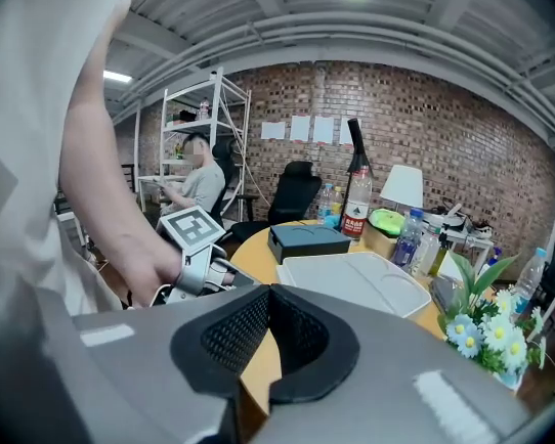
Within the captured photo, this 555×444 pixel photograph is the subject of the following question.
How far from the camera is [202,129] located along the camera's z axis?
149.2 cm

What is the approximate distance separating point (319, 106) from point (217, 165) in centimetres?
129.4

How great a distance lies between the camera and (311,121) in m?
1.481

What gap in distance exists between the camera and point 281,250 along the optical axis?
17.04 inches

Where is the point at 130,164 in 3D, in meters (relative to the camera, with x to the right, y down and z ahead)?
(-3.445, -1.305, 2.594)

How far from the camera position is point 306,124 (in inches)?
59.44

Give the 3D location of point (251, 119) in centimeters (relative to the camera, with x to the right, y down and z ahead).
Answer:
(-31.9, -128.8, 167.6)

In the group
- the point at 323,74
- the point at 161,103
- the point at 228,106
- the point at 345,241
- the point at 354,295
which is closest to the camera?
the point at 354,295

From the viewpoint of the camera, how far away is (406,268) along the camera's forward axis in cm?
41.6

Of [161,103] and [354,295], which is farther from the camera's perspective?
[161,103]

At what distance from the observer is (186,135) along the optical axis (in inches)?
81.39

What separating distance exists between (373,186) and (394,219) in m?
1.170

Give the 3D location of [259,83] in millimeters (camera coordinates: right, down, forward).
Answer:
(-206, -1725, 1491)

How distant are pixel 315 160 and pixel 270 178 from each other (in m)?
0.584

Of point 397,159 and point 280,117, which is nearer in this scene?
point 397,159

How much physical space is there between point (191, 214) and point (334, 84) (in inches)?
77.29

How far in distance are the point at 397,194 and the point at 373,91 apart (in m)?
1.423

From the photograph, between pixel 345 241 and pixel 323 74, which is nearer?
pixel 345 241

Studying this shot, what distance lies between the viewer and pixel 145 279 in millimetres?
135

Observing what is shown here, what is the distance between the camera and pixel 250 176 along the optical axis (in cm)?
192.7

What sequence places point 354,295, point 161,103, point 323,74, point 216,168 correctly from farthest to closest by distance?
point 161,103 → point 323,74 → point 216,168 → point 354,295

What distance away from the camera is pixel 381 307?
20.7 centimetres

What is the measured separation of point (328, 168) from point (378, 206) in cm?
68.9
